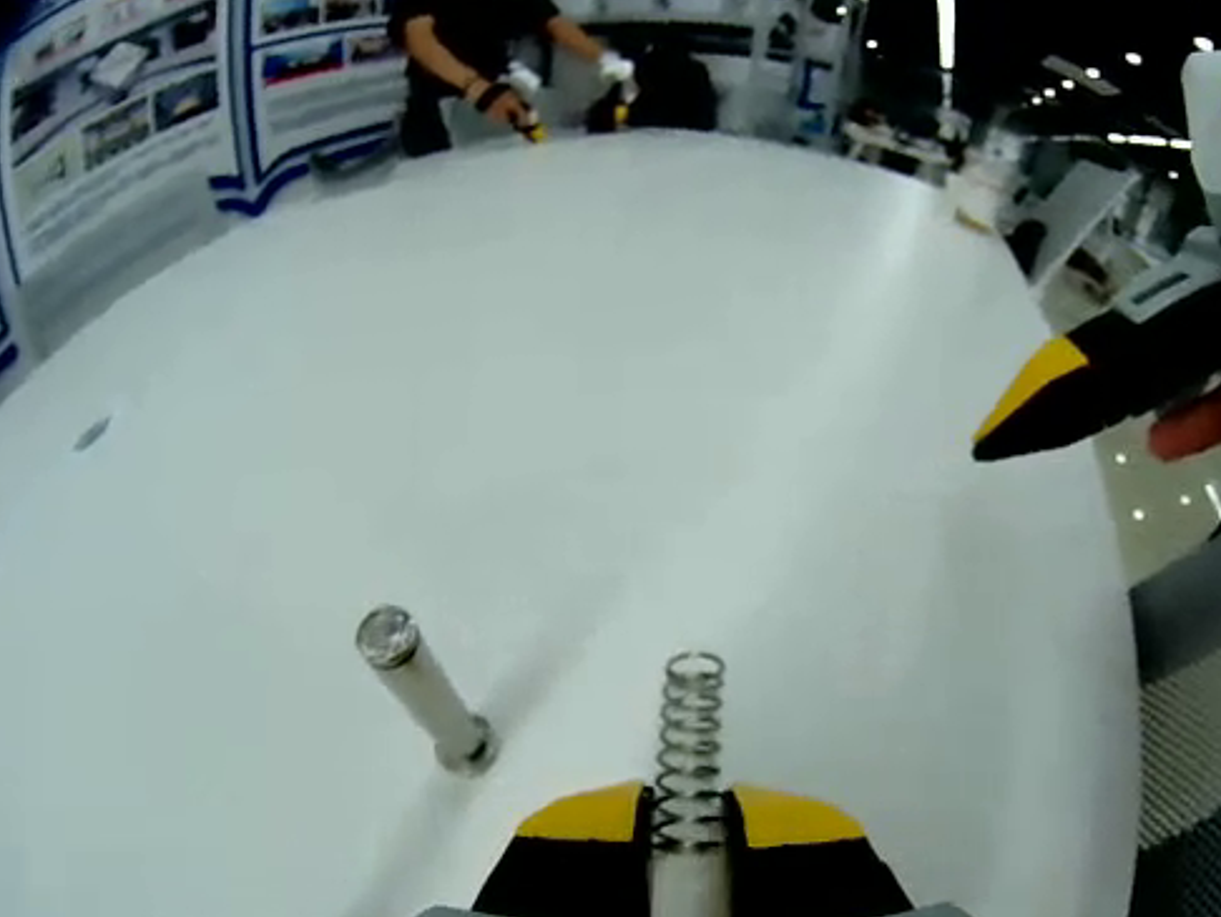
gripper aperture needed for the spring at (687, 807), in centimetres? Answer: About 1.5 cm.
